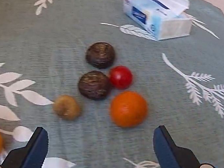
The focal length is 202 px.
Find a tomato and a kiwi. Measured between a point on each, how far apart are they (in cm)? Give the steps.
Tomato: at (121, 77), depth ≈ 24.5 cm
Kiwi: at (67, 107), depth ≈ 20.1 cm
Gap in the image plane ≈ 6.7 cm
Depth gap = 24.5 - 20.1 = 4.4 cm
Straight-line distance = √(gap in the image plane² + depth gap²) = √(6.7² + 4.4²) = 8.0 cm
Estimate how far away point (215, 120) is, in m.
0.229
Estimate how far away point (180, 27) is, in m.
0.355
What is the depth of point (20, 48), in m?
0.291
